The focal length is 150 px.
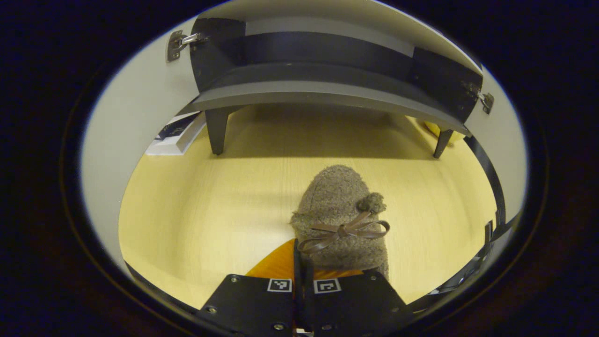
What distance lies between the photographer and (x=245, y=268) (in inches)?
5.62

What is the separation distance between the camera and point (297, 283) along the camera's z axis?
0.210 ft

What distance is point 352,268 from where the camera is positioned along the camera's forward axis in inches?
3.17

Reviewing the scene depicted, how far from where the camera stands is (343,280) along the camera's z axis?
6.2 centimetres

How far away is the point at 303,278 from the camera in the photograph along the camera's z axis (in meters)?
0.071
